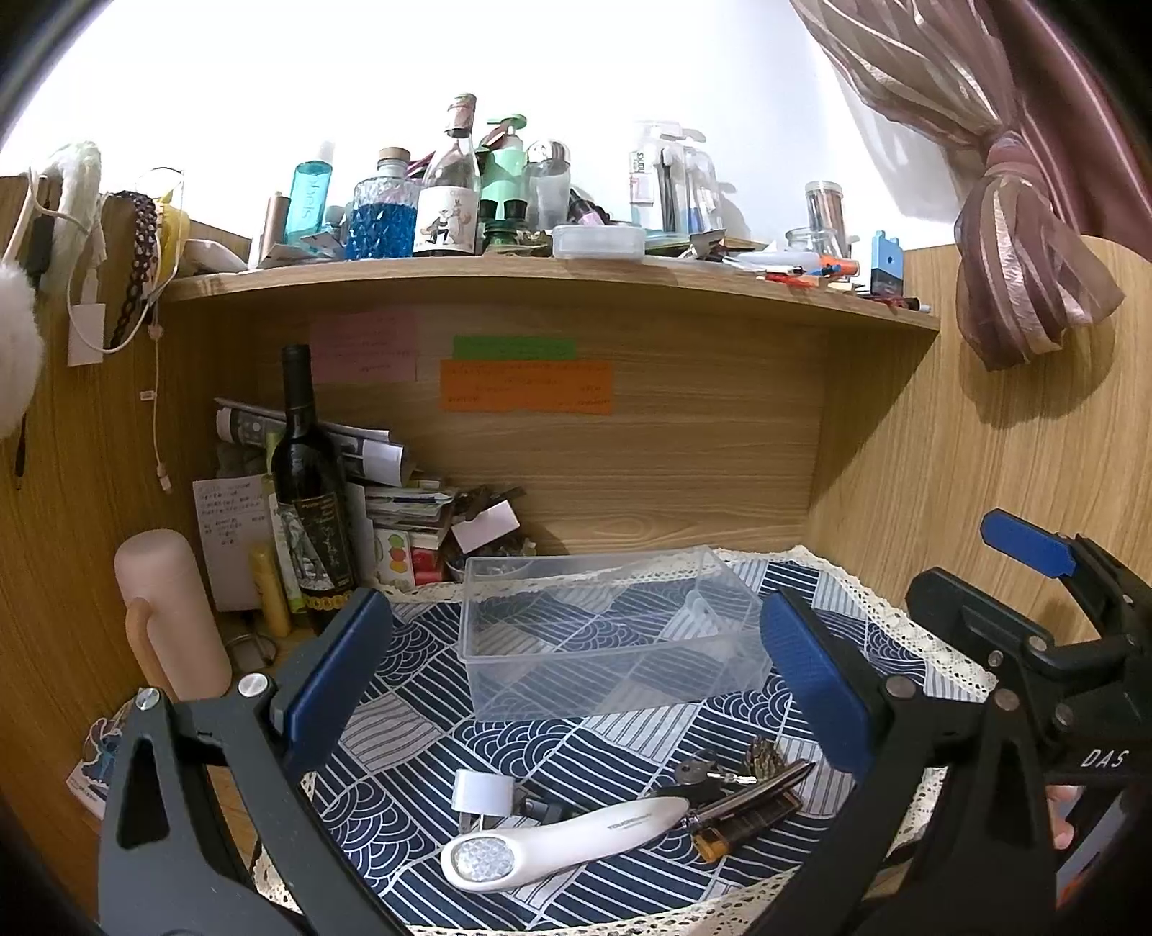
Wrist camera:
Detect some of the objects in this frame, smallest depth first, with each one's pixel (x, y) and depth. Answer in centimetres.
1. metal key: [690, 771], 25.0 cm
2. clear plastic box: [614, 242], 26.6 cm
3. blue liquid glass bottle: [382, 216], 28.6 cm
4. blue liquid glass bottle: [308, 193], 32.0 cm
5. dark wine bottle: [307, 469], 32.9 cm
6. green pump bottle: [503, 178], 37.9 cm
7. clear plastic box: [580, 636], 41.9 cm
8. orange sticky note: [583, 387], 52.5 cm

